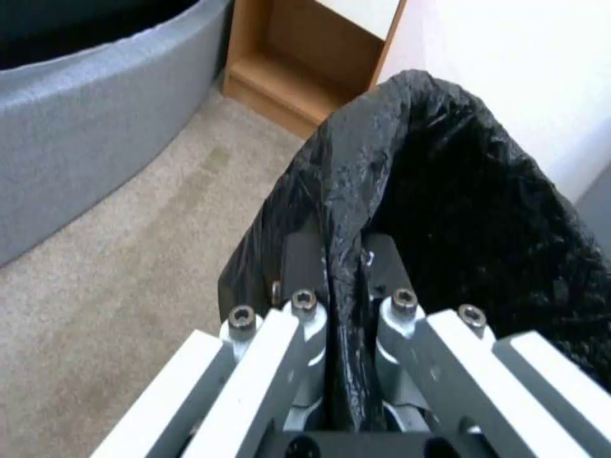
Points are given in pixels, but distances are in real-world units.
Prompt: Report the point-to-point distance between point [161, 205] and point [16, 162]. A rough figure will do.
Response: ~9 inches

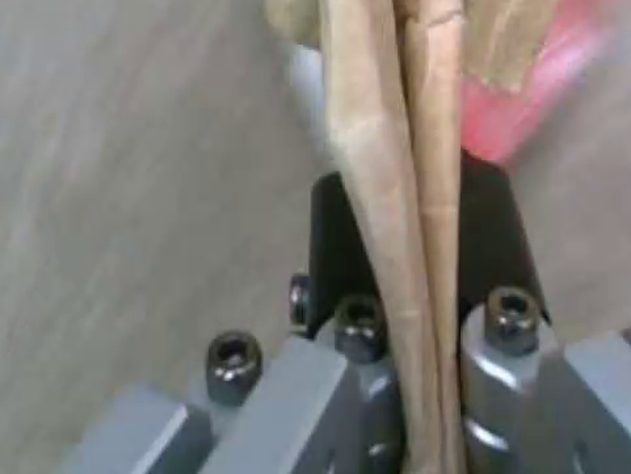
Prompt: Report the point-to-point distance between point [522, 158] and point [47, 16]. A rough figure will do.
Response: ~6 inches

